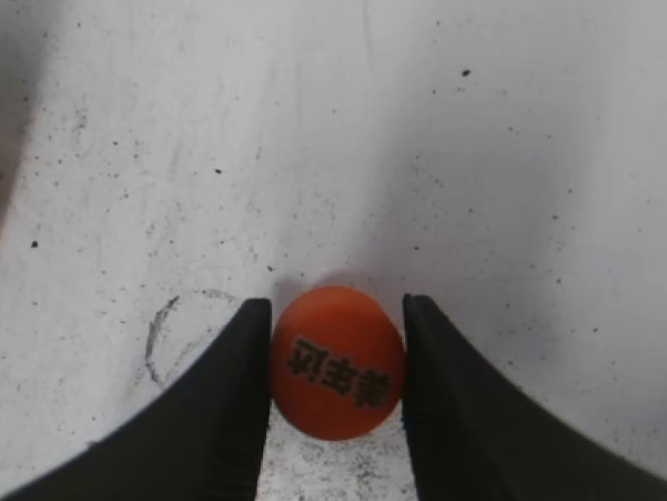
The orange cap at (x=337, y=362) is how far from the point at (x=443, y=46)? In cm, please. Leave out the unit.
8
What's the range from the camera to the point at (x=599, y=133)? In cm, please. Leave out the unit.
13
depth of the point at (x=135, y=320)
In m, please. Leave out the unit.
0.14
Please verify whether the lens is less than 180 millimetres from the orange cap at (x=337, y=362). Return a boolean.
true
